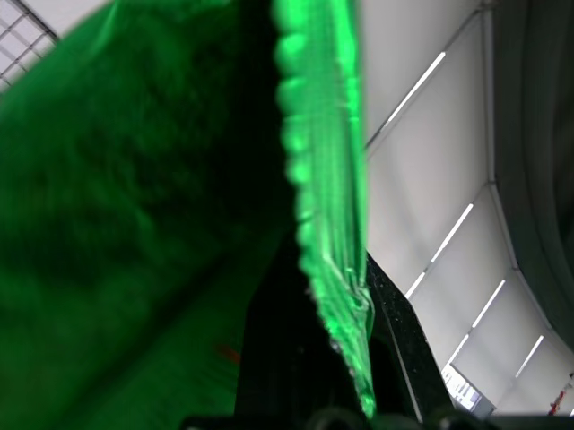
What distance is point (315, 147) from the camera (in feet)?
0.204

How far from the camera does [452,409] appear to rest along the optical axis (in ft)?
0.187

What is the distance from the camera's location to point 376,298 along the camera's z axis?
0.226ft

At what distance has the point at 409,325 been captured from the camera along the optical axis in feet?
0.220

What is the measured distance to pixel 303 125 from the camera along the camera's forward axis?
6.1 cm

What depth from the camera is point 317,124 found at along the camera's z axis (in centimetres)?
6.2

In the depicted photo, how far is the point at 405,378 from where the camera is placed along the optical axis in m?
0.059

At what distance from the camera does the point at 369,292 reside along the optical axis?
69 millimetres

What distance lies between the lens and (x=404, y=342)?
0.209 ft
